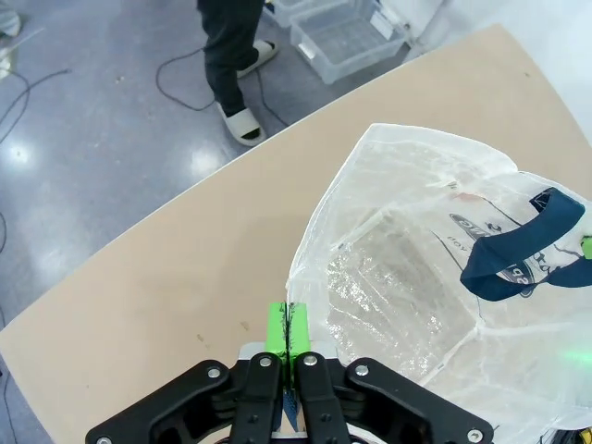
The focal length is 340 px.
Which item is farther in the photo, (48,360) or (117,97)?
(117,97)

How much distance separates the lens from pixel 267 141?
17.82 inches

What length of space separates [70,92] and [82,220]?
2.259ft

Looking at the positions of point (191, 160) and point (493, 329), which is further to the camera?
point (191, 160)

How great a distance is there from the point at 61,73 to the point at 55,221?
81.0 cm

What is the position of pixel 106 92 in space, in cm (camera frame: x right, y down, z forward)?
(-86.8, -65.1, 133.7)

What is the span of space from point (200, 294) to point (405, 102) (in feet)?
1.378

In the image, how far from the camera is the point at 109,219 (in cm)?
124.2

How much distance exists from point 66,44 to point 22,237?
42.43 inches

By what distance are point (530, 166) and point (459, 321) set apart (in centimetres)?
33.5

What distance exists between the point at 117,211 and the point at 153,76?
0.657 metres

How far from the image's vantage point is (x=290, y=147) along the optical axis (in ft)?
1.489

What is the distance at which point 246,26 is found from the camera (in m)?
0.937

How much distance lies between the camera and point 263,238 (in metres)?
0.427

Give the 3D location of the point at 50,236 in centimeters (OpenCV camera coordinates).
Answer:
(-104.4, 3.1, 120.6)

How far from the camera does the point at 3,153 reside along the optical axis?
1.235m

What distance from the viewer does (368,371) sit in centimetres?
9.8

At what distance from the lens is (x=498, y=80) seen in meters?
0.530

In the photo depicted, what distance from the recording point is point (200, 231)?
0.421m

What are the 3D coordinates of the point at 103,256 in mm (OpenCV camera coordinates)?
(-251, 37, 404)
